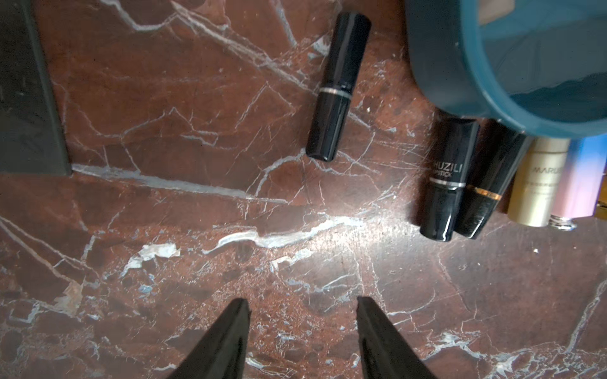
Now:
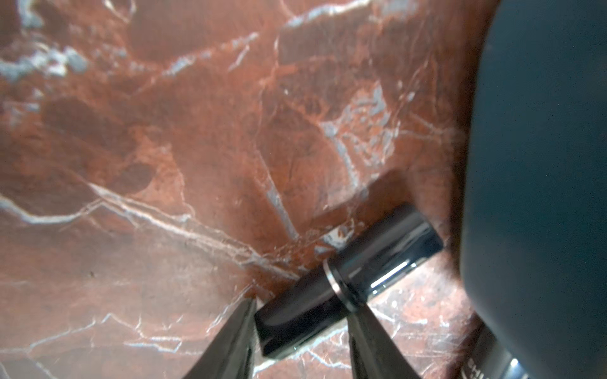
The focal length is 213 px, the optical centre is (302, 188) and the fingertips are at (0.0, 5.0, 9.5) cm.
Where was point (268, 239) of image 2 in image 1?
[276, 46]
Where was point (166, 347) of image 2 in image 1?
[207, 141]
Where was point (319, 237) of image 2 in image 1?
[310, 45]
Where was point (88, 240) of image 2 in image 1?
[167, 44]
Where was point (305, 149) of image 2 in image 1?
out of view
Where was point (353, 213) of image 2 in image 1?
[332, 24]
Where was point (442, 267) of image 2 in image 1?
[402, 76]
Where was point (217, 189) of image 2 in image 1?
[244, 5]
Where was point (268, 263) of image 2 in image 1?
[277, 67]
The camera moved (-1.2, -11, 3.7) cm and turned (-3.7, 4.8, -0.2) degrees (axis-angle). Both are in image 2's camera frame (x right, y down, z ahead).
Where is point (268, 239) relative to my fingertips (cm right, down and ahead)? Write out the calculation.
Same point in image 1: (276, 46)
Lens distortion: small
Corrected for the turn = (276, 46) rotated by (3.7, -4.8, 0.2) degrees = (257, 23)
Parallax in y = 23 - 239 = -216 px
Pixels from centre = 23 - 188 = -165 px
Depth = (focal length · move down - pixels from centre · move ahead) / parallax = (213 · (-11) - (-165) · 3.7) / (-216) = (-2343 - (-610.5)) / (-216) = -1732.5 / (-216) = 8.0 cm
Right of the camera = (x - centre x) · depth / focal length = (268 - 302) · 8.0 / 213 = -1.3 cm
Down from the camera = (y - centre y) · depth / focal length = (239 - 188) · 8.0 / 213 = 1.9 cm
Offset = (right, down, depth) - fingertips = (-1.3, 1.9, 8.0) - (0.0, 5.0, 9.5) = (-1.3, -3.1, -1.5) cm
Would closing now pinch that exact spot? no
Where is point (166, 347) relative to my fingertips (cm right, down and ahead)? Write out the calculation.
Same point in image 1: (207, 141)
Lens distortion: small
Corrected for the turn = (207, 141) rotated by (3.7, -4.8, 0.2) degrees = (183, 124)
Parallax in y = 124 - 347 = -223 px
Pixels from centre = 124 - 188 = -64 px
Depth = (focal length · move down - pixels from centre · move ahead) / parallax = (213 · (-11) - (-64) · 3.7) / (-223) = (-2343 - (-236.8)) / (-223) = -2106.2 / (-223) = 9.4 cm
Right of the camera ≈ -6.0 cm
Down from the camera ≈ 6.6 cm
Offset = (right, down, depth) - fingertips = (-6.0, 6.6, 9.4) - (0.0, 5.0, 9.5) = (-6.0, 1.6, -0.1) cm
Would closing now pinch that exact spot? no
